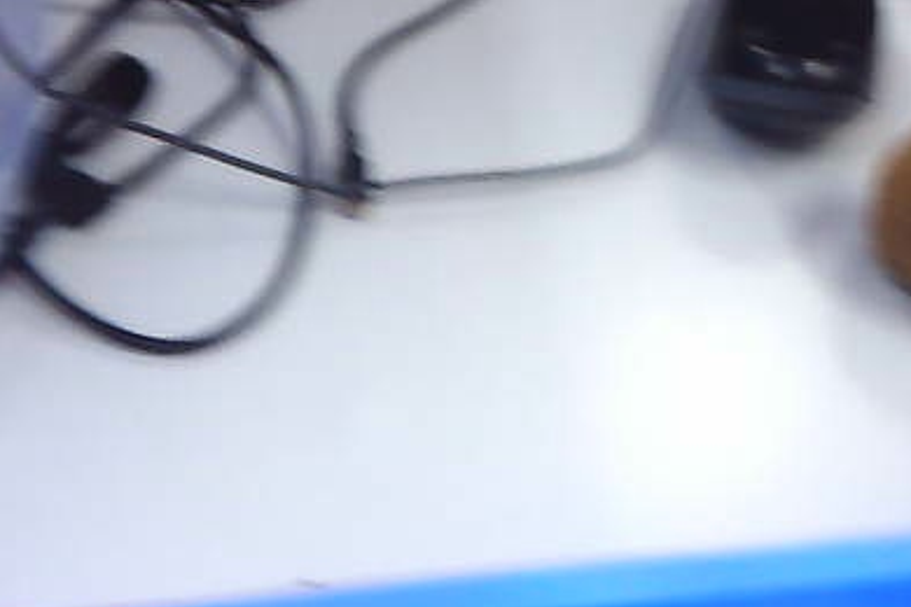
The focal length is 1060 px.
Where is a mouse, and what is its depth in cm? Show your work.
Position in the image: (788, 66)
Endpoints: (711, 36), (873, 61)
Span in pixels = √((873 - 711)² + (61 - 36)²) = 164 px
Actual span ≈ 5.0 cm
Distance = focal length · actual span / span in pixels = 1060 · 5.0 / 164 = 32.3 cm
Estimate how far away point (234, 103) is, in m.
0.356
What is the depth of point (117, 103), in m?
0.342
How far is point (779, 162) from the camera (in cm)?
35.4
